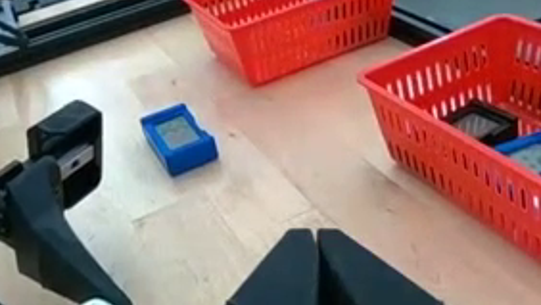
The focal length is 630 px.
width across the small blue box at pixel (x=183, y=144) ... 3.7 centimeters
